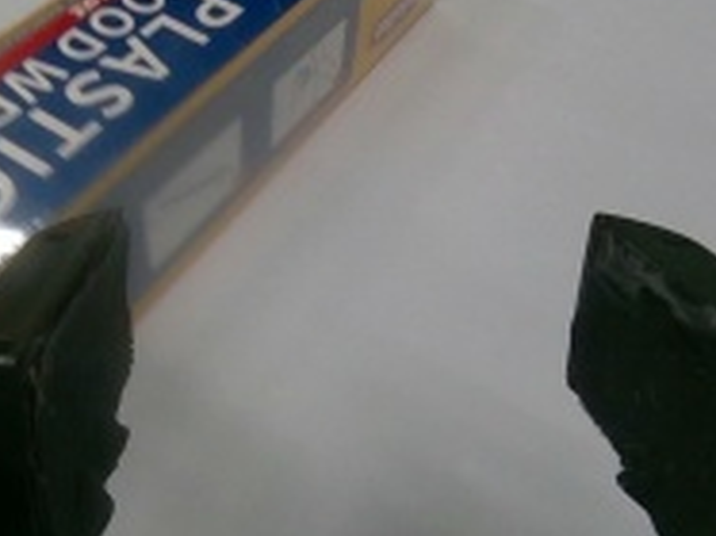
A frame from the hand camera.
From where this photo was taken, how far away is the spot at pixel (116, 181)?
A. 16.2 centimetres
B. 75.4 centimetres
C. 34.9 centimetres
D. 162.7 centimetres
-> A.
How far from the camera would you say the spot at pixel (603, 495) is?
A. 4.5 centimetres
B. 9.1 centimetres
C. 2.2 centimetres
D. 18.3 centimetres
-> D.
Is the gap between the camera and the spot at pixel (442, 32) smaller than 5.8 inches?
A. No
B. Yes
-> A.
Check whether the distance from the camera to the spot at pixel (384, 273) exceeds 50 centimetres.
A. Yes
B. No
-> B.
